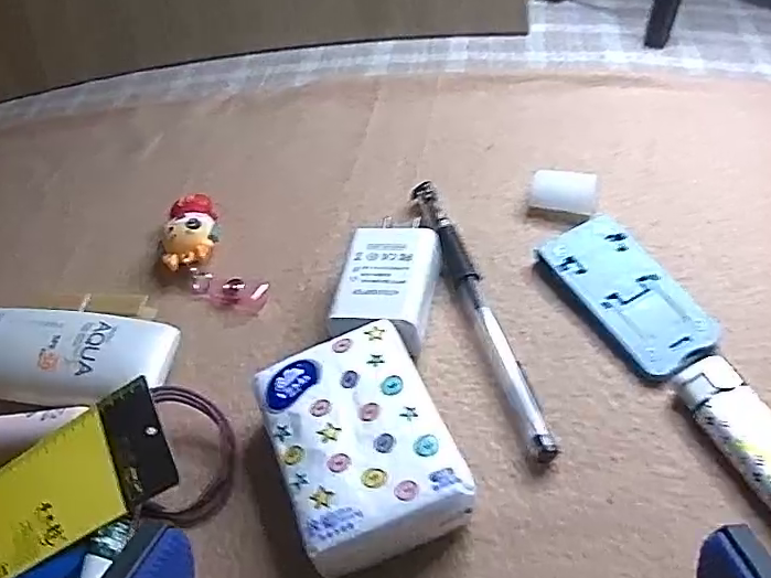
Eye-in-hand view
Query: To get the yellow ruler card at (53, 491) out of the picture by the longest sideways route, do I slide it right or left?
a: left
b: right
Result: b: right
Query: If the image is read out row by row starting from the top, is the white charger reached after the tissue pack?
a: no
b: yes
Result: a: no
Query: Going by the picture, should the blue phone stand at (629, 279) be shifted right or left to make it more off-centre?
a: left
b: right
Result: b: right
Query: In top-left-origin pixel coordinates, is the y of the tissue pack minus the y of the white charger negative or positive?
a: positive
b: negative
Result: a: positive
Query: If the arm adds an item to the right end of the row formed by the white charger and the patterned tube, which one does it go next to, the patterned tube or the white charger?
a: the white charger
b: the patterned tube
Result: b: the patterned tube
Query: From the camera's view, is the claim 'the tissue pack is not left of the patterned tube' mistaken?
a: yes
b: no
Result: a: yes
